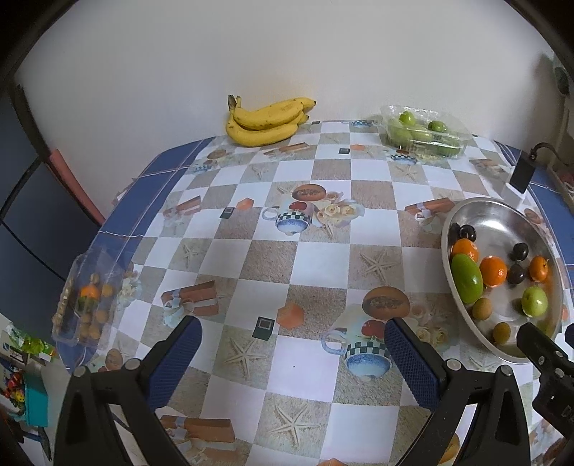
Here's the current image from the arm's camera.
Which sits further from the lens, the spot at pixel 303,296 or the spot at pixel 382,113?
I think the spot at pixel 382,113.
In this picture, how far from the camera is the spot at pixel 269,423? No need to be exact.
It's about 0.17 m away.
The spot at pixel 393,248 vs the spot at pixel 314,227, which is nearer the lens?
I'd say the spot at pixel 393,248.
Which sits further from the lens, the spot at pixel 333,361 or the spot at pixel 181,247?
The spot at pixel 181,247, I'd say.
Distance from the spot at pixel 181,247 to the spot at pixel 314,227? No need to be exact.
Just about 0.21 m.
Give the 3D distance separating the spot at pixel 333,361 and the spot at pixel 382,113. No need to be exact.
I get 0.46 m.
